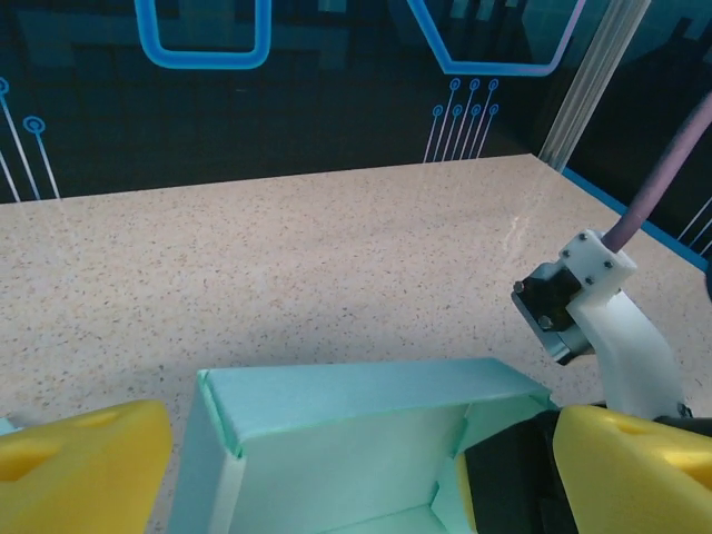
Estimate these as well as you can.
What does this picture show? A gripper with yellow fingers is held over an open teal box on a speckled tabletop, with a white mechanical part at the right and dark panels with blue line graphics behind.
Please report the distance between the lens and the spot at pixel column 438, row 189. Answer in millimetres. No need to be exact. 636
Guess how far the spot at pixel column 658, row 47 is from the lens. Answer in millimetres. No need to be exact. 631
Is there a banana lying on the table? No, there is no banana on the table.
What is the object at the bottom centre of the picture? It is an open teal box.
Depth check: which is nearer the camera, the thin teal paper box at column 356, row 402 or the matte speckled beige tabletop at column 277, row 256? thin teal paper box
Range to the spot at pixel column 451, row 506 in millimetres? No need to be exact. 254
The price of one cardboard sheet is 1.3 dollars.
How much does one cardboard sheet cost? 1.3 dollars
